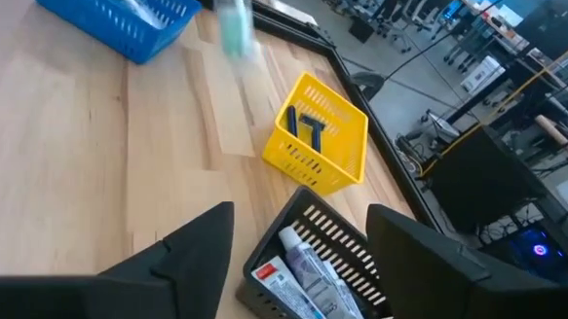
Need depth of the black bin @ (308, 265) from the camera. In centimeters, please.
27cm.
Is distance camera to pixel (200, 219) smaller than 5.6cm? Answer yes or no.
No.
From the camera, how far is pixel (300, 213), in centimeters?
29cm.
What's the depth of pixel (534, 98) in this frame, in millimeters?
2415mm.
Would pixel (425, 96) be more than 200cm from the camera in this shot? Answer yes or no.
Yes.
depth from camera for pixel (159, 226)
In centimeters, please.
25cm.
